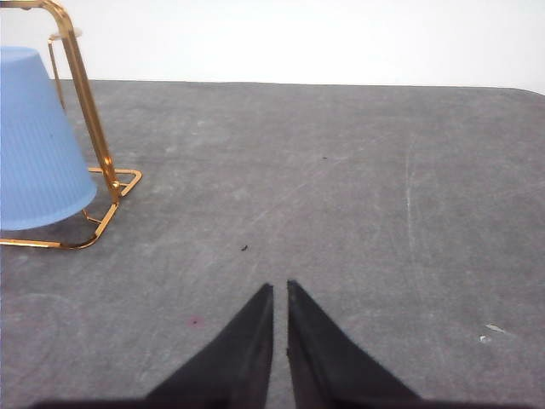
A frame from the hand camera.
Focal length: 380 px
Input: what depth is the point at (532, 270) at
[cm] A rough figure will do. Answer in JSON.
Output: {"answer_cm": 29}
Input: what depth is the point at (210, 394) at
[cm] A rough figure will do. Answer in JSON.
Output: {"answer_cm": 7}
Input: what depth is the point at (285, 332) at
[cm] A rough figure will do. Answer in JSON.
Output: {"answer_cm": 25}
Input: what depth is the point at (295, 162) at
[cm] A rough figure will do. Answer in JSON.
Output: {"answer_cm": 44}
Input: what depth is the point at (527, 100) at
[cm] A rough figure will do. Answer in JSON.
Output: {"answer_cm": 62}
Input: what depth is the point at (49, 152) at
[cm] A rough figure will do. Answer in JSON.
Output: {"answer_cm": 26}
